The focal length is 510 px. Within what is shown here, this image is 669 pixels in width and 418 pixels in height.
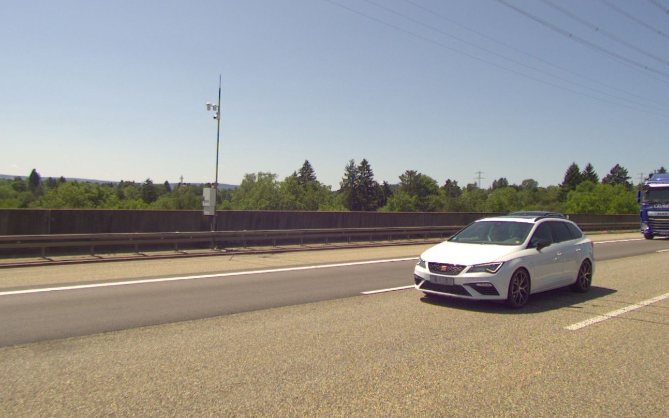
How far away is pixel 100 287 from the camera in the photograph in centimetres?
955

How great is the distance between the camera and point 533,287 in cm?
851

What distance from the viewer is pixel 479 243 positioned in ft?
28.9

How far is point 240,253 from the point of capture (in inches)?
673

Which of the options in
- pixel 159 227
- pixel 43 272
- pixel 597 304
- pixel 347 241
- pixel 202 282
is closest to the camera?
pixel 597 304

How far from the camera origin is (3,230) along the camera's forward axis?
45.0 feet

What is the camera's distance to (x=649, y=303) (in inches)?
343

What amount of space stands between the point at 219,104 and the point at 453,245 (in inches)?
460

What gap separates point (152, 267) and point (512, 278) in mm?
9023

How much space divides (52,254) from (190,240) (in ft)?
13.2

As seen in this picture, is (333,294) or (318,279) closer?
(333,294)

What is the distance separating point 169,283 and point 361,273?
4.41 m

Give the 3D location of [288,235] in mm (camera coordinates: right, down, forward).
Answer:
(-1739, 946, 19165)

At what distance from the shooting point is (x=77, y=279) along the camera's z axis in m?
10.5

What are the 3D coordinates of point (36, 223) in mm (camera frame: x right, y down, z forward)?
(-8569, 395, 14294)

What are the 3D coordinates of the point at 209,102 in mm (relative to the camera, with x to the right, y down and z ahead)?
(-4433, -3624, 17885)

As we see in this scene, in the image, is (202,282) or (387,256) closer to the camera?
(202,282)

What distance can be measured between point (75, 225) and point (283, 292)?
905 cm

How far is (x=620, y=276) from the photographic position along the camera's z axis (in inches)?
483

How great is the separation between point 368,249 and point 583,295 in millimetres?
10898

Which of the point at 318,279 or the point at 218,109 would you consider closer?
the point at 318,279

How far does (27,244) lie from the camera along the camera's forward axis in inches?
516

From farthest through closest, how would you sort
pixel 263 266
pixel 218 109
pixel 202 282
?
pixel 218 109, pixel 263 266, pixel 202 282
